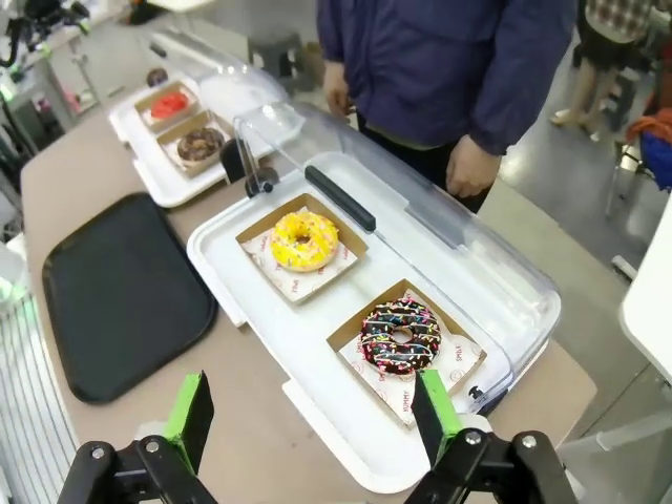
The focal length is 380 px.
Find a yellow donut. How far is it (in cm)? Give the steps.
Pixel: (305, 240)
Opposite edges: (271, 241), (337, 241)
Size in pixels = 337 - 271 = 66 px
Actual size: about 9.0 cm
Depth = focal length * actual size / size in pixels = 380 * 9.0 / 66 = 51.8 cm
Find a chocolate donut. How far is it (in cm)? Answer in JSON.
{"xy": [202, 142], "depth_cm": 66.6}
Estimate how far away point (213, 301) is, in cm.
49.8
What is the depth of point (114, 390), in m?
0.439
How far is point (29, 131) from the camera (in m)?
1.830
